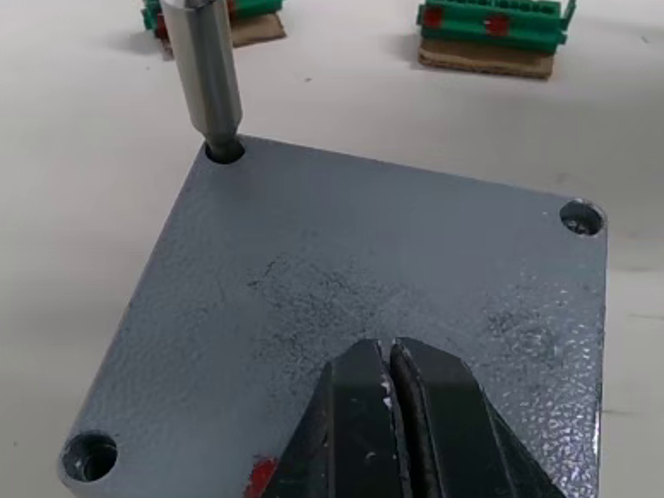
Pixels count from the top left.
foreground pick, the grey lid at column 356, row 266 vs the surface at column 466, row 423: The surface at column 466, row 423
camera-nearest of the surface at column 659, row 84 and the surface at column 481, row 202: The surface at column 481, row 202
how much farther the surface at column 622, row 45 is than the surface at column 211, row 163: 11 cm
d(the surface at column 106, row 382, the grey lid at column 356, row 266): 4 cm
